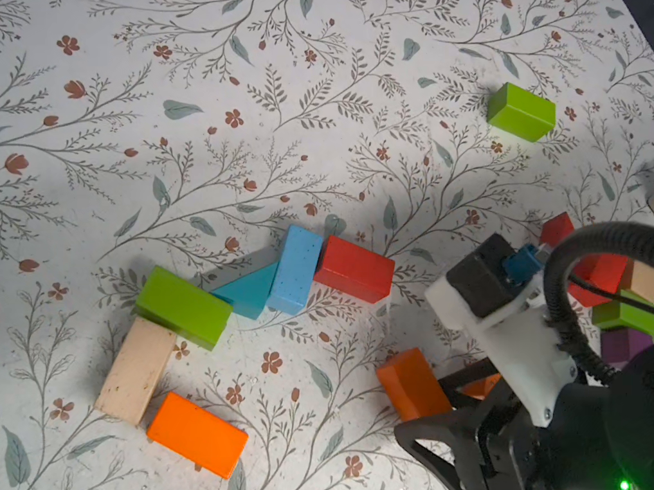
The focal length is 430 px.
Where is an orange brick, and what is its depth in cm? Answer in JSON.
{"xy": [196, 433], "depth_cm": 27.3}
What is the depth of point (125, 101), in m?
0.351
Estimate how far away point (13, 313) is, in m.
0.289
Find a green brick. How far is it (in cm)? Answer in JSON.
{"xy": [184, 307], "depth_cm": 29.1}
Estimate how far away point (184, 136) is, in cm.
35.8
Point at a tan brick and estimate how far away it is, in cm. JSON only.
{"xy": [134, 380], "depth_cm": 27.2}
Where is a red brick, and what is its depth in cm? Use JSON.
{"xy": [353, 270], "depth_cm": 33.5}
